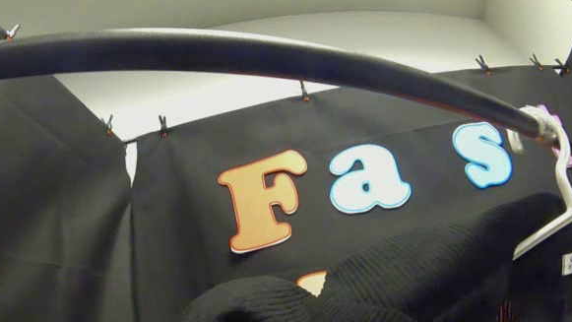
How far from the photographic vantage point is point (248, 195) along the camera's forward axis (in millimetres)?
912

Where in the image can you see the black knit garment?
(384,303)

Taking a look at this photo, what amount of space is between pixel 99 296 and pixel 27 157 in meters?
0.479

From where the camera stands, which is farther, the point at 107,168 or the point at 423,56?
the point at 423,56

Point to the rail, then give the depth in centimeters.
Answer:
(176, 53), 9.4 centimeters

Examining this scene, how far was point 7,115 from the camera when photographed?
52.1cm

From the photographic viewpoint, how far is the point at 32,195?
55.3cm

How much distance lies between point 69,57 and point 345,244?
75.5 centimetres

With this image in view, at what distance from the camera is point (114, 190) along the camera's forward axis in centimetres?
93.6

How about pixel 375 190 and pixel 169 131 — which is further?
pixel 169 131

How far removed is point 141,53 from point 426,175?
0.822 meters

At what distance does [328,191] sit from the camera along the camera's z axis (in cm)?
84.9

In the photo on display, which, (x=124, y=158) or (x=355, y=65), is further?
(x=124, y=158)

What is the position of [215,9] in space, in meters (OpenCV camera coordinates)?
(-0.363, -1.091, 1.741)

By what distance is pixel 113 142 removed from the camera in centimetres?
104.1

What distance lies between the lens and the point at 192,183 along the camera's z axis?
3.203 feet

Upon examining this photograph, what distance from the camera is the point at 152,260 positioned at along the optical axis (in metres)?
0.856

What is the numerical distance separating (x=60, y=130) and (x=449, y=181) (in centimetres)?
108.1

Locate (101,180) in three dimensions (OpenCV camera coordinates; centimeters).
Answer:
(-58.3, 6.1, 88.0)
